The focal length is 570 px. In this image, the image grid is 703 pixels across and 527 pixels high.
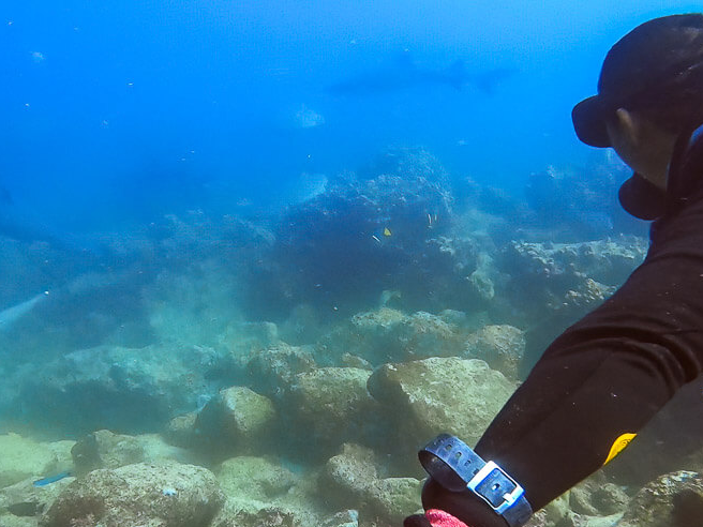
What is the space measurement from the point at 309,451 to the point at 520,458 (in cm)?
698

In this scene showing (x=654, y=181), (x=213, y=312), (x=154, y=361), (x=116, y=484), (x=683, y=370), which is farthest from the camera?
(x=213, y=312)

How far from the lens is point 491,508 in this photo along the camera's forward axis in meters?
1.26

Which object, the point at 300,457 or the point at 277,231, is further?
the point at 277,231

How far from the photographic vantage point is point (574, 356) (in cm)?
136

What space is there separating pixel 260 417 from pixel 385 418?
2.07 metres

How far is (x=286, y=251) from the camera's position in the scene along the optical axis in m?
15.3

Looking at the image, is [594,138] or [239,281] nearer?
[594,138]

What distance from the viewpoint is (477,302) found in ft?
41.5

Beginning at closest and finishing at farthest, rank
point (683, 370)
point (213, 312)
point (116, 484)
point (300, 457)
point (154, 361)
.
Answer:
1. point (683, 370)
2. point (116, 484)
3. point (300, 457)
4. point (154, 361)
5. point (213, 312)

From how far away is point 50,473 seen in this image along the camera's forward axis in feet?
29.4

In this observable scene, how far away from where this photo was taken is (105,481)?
5124mm

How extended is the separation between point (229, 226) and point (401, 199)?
284 inches

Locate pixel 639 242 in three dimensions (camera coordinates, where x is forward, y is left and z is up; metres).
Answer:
(13.57, -6.46, 0.47)

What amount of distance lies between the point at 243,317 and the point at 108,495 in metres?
9.37

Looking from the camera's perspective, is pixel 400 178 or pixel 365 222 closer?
pixel 365 222

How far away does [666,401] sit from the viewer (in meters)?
1.33

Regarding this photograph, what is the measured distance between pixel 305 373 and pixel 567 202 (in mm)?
18182

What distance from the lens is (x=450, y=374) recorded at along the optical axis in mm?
7221

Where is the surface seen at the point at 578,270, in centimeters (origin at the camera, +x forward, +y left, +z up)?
(1141, -430, -14)

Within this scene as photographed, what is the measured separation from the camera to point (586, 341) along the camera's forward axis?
1375 mm

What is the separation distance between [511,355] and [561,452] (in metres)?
8.46

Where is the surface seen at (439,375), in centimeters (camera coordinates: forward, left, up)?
(716, -105, -140)
